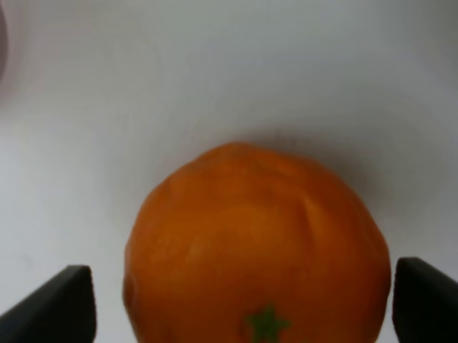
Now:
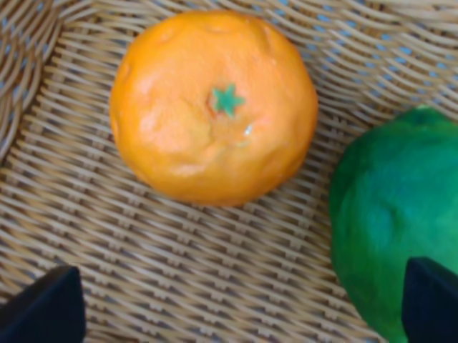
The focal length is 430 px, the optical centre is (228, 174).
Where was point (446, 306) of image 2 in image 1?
on the gripper
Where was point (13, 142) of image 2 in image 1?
out of view
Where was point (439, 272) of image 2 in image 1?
on the gripper
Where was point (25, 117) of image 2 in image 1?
out of view
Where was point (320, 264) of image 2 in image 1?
out of view
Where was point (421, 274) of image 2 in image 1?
on the gripper
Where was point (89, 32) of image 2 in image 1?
out of view
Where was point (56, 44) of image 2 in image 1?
out of view
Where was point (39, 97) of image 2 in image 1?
out of view
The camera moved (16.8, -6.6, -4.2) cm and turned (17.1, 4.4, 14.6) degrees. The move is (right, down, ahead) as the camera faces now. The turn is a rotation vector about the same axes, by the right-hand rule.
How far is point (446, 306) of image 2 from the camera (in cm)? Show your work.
Same point in image 1: it moves with the camera, so can't triangulate
Estimated depth ≈ 9.7 cm
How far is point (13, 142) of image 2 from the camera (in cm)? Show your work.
Same point in image 1: out of view, so can't triangulate
Estimated depth ≈ 18.8 cm
